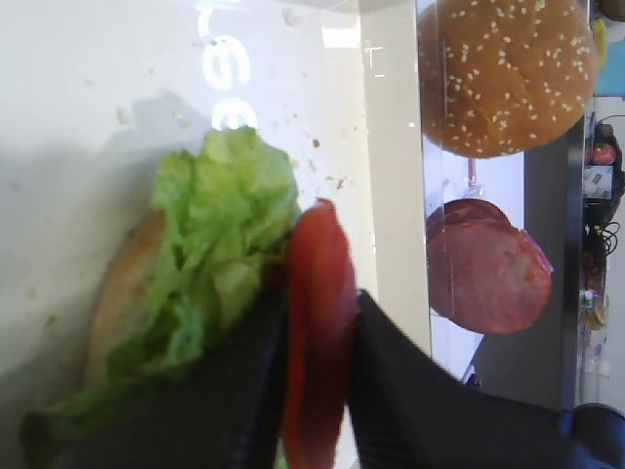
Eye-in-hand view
camera to pixel (206, 304) distance pls
Answer in inches. Just the number. Answer: 3.8
How far is pixel (394, 277) from me, looking through this camera? Answer in inches. Just the number. Answer: 9.6
From the camera's viewpoint, is pixel (523, 442) closer in than pixel (174, 162)? Write 1 for yes and 0 for no. Answer: 1
For this image, determine the depth of the pinkish-red tomato slice @ (317, 323). Answer in inches. Just the number. Answer: 3.9
Which is closer to the camera if you compare pixel (44, 241) and pixel (544, 209)? Answer: pixel (44, 241)
need distance the pinkish-red tomato slice @ (317, 323) to pixel (174, 162)
Answer in inches. Just the number. Answer: 1.9
